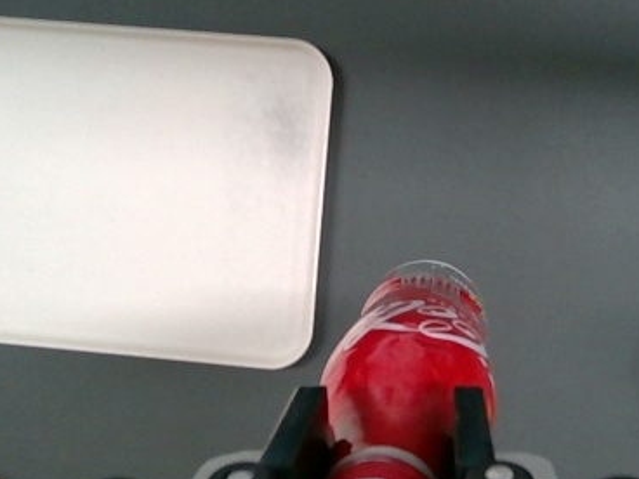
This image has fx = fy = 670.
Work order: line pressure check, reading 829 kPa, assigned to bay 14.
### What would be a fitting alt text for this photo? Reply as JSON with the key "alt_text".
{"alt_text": "A gripper around a red bottle with white lettering, beside a pale tray on a dark grey surface"}

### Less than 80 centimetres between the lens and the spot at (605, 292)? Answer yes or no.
yes

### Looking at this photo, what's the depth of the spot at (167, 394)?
59.3 centimetres

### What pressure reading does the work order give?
The work order gives a pressure reading of 829 kPa.

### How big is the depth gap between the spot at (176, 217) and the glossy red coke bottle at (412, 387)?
40.9 centimetres

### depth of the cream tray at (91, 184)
59.0 centimetres

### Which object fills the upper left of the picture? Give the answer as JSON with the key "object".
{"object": "cream tray"}

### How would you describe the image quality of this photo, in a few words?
Slightly soft and a bit grainy

